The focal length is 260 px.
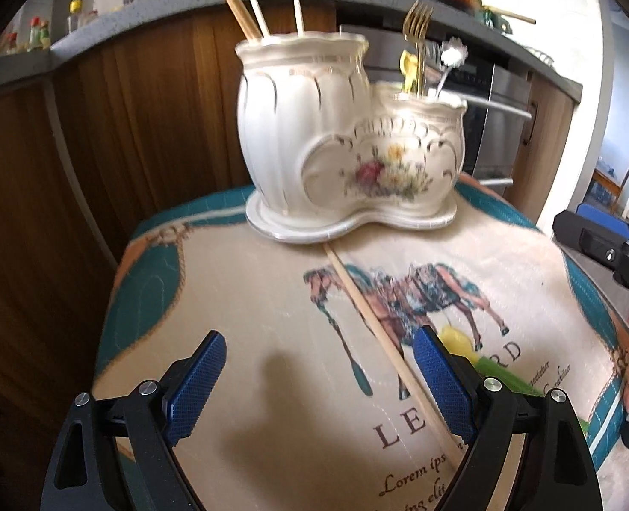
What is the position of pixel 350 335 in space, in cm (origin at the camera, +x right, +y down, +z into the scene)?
(2.1, 4.7, 14.7)

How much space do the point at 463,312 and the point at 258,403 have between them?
0.138 metres

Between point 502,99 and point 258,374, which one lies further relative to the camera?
point 502,99

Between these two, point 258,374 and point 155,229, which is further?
point 155,229

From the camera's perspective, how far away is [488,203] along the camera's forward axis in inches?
10.02

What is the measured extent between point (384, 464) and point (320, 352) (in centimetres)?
7.1

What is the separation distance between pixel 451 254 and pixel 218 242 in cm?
19.2

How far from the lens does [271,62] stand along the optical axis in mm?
114

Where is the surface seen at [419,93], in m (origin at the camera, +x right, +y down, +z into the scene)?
(0.088, -0.137, 0.179)

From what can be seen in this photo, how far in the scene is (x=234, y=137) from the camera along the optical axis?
1.218 ft

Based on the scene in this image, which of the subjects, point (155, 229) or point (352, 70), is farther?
point (155, 229)

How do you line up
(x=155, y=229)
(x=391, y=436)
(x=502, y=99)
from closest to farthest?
(x=391, y=436) < (x=155, y=229) < (x=502, y=99)

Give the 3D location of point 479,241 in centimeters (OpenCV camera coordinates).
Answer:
(15.0, -1.3, 20.6)

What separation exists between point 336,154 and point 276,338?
4.42 inches

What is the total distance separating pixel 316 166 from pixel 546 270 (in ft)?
0.740

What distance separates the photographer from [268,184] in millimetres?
168

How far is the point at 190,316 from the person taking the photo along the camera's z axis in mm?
157

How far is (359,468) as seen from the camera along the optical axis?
90 mm

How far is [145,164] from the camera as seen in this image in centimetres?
34.0

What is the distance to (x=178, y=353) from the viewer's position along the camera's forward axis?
0.136m

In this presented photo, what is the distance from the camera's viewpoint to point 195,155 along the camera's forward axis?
0.365 m

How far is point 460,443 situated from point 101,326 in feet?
1.597

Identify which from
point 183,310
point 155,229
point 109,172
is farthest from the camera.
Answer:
point 109,172
